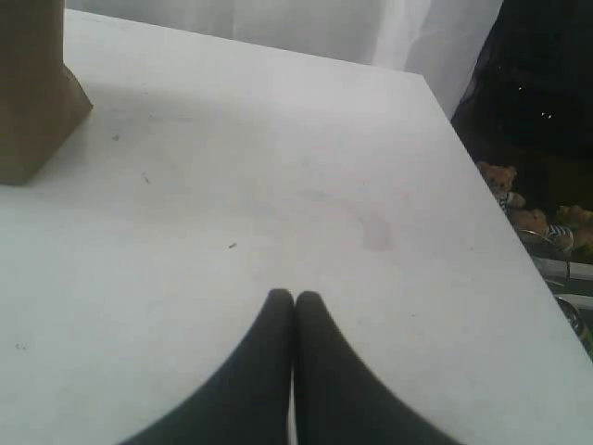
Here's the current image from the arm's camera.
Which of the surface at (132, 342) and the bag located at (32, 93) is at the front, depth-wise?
surface at (132, 342)
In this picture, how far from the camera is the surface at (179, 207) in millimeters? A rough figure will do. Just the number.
363
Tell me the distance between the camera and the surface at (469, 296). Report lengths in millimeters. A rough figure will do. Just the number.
344
